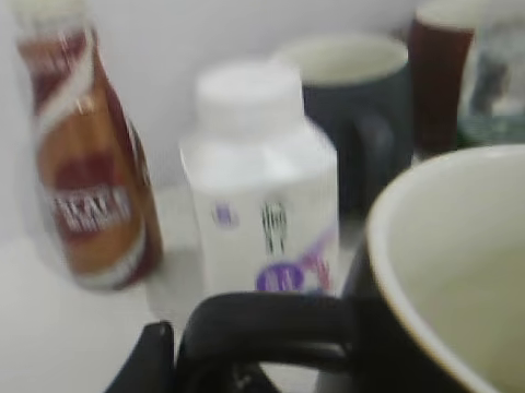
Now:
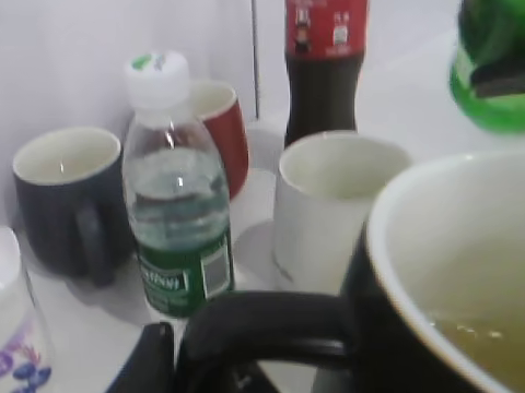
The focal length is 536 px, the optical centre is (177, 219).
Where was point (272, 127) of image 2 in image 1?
out of view
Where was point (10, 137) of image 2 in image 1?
[249, 48]
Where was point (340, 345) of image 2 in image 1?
on the gripper
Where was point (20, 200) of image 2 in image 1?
hidden
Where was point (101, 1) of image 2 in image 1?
out of view
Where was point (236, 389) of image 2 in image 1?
on the gripper
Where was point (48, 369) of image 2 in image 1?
hidden
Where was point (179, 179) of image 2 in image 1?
out of view
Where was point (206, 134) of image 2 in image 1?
out of view
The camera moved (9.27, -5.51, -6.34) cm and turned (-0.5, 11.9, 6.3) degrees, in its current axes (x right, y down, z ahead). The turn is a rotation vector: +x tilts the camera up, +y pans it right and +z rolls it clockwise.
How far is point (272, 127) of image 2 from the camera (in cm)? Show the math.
Match in image 1: out of view, so can't triangulate
Estimated depth: about 57.6 cm
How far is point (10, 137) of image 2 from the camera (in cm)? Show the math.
Match in image 1: (249, 48)
Lens distortion: small
Without the rotation = (249, 48) rotated by (0.5, -11.9, -6.3) degrees = (118, 43)
Parallax in x = 118 - 10 = 108 px
Pixels from centre = 118 - 177 = -59 px
Depth = (focal length * move right - pixels from centre * move ahead) / parallax = (536 * 9.27 - (-59) * (-6.34)) / 108 = (4968.72 - 374.06) / 108 = 4594.66 / 108 = 42.5 cm
